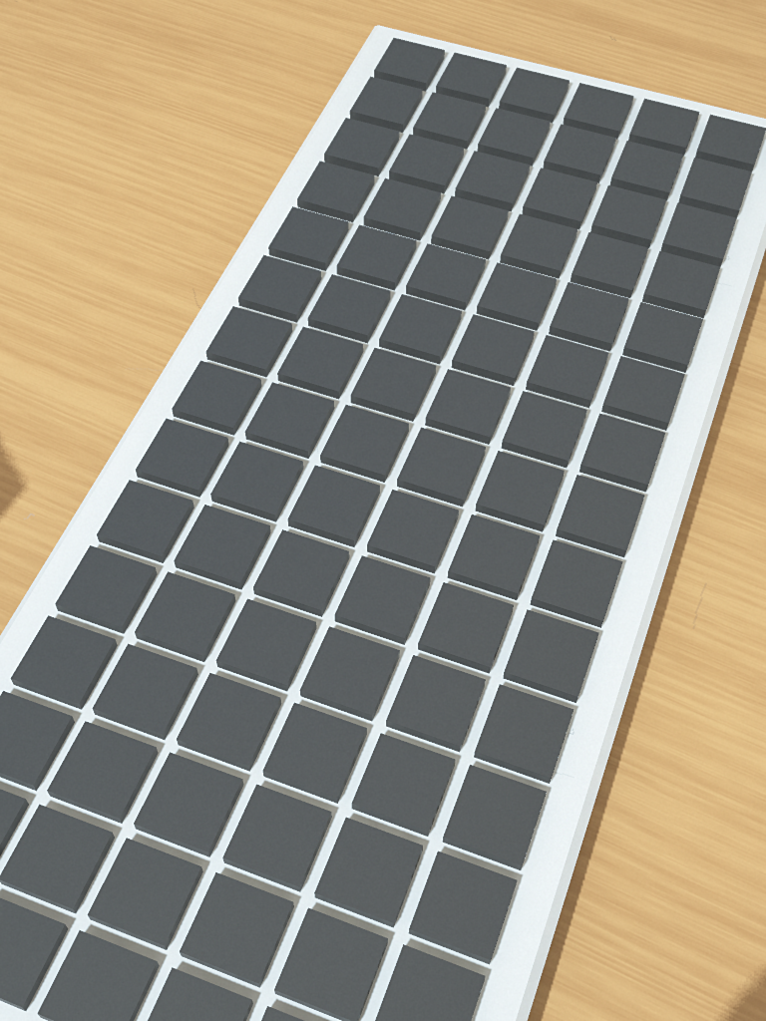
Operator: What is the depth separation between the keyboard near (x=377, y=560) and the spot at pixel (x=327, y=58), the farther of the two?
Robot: About 122 mm
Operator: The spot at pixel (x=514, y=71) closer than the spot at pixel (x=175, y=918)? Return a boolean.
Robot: False
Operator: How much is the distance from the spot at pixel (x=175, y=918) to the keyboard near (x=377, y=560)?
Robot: About 87 mm
